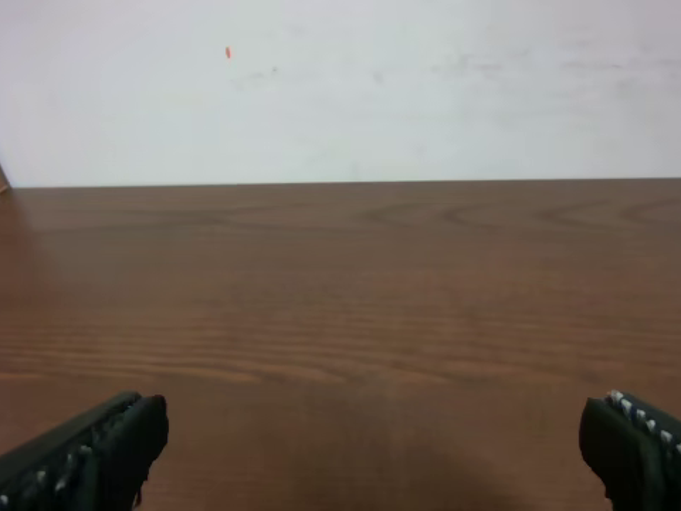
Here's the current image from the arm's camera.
> What is the distance between the camera and the spot at 634,331? In inches, please.
13.2 inches
> Estimate how far from the lens the spot at 264,199 is. In inches, please.
23.3 inches
> Let me know the depth of the spot at 589,216. In inches, please.
19.5 inches
> Need depth of the spot at 57,287 from the camera. In inches, please.
17.9 inches
> Tell me how far it is between the spot at 634,331 and the spot at 596,420. In inches, please.
11.7 inches
> For this image, determine the depth of the spot at 596,420. In inches, please.
3.7 inches
> Work out how far the spot at 270,301 is from the camera's viewpoint. In inches, please.
16.1 inches
> Range to the spot at 334,457? In inches, please.
10.7 inches
